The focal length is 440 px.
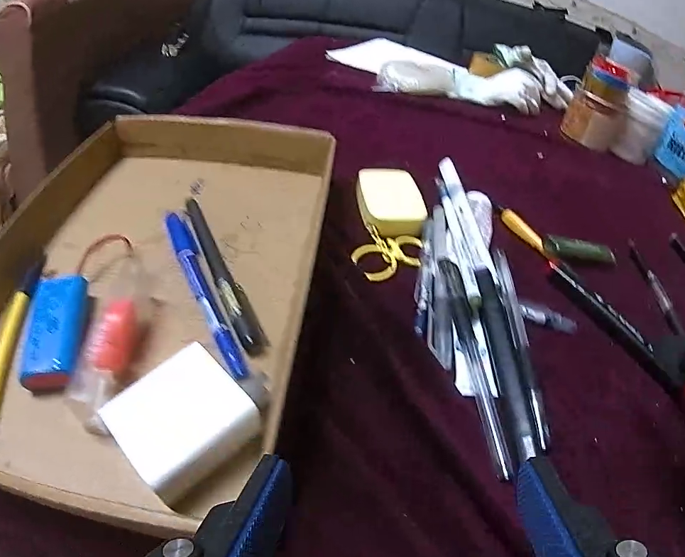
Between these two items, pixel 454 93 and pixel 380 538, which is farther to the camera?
pixel 454 93

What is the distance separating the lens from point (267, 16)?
1.442m

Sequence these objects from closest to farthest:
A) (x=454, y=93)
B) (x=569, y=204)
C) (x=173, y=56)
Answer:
(x=569, y=204) → (x=454, y=93) → (x=173, y=56)

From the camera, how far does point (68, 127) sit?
3.857ft

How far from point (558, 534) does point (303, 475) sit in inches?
5.18

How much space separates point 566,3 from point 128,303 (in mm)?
1936

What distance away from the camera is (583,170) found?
0.487 metres

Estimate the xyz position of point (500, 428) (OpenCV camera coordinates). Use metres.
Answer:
(0.081, 0.076, 0.204)

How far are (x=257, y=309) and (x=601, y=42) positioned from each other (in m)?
1.801

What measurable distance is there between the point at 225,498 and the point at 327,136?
0.905 feet

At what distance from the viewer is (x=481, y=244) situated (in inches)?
11.93

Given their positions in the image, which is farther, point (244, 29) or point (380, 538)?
point (244, 29)

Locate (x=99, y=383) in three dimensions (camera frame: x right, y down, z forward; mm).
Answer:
(-118, 44, 181)

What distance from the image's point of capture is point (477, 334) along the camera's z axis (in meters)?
0.246

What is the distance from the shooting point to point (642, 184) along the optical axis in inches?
19.87

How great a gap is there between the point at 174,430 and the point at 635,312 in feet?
1.123

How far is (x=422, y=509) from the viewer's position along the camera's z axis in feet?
0.568

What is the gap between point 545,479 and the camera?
88 mm

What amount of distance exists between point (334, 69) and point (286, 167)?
348 millimetres

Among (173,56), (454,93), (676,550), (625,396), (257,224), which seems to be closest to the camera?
(676,550)

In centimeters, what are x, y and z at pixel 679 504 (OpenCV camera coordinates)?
(20.1, 13.0, 17.7)

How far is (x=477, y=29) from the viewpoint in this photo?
4.539ft

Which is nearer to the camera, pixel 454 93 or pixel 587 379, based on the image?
pixel 587 379
